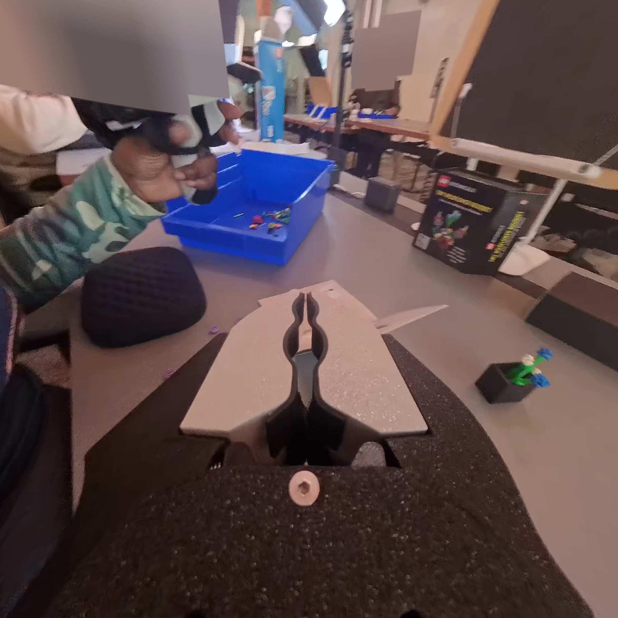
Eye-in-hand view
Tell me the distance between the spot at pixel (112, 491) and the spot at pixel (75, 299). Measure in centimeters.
Roughly 36.4 cm in a straight line.
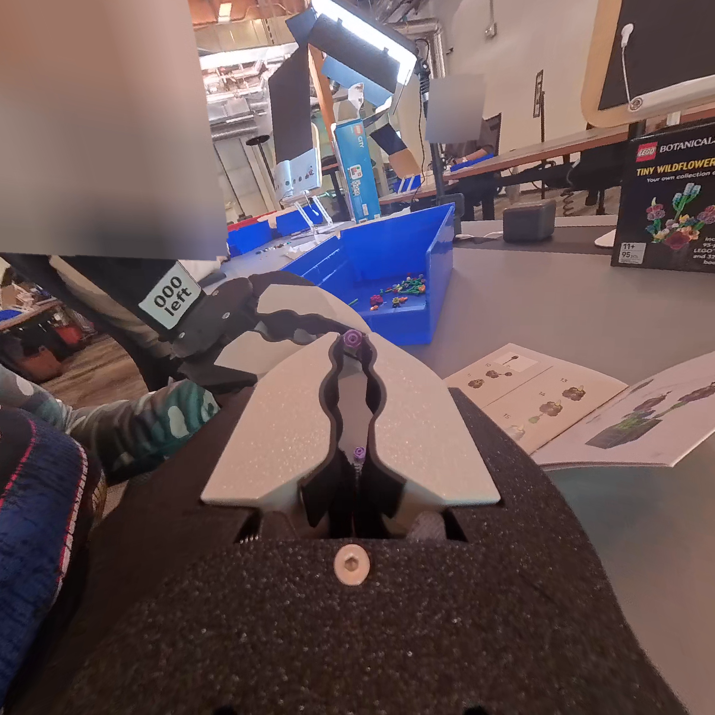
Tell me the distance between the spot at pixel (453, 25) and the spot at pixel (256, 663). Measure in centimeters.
Roughly 668.3 cm in a straight line.
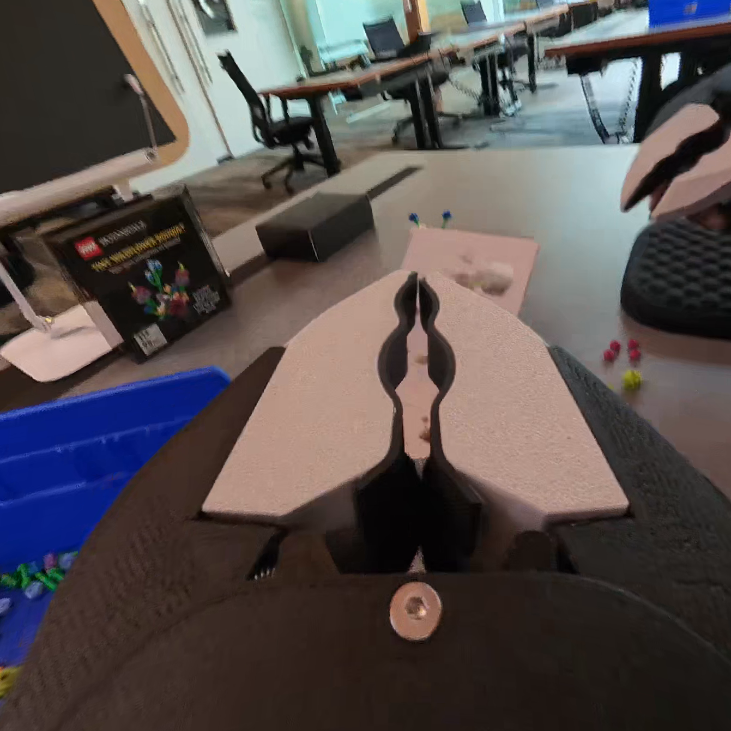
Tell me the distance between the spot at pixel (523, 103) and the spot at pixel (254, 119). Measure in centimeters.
Roughly 274.0 cm in a straight line.
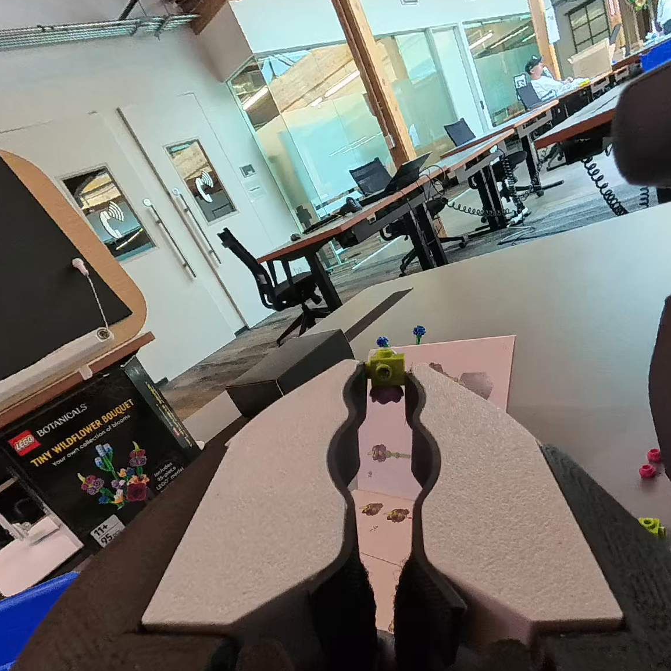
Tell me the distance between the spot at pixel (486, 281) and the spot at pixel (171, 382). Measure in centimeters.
Roughly 468.9 cm in a straight line.
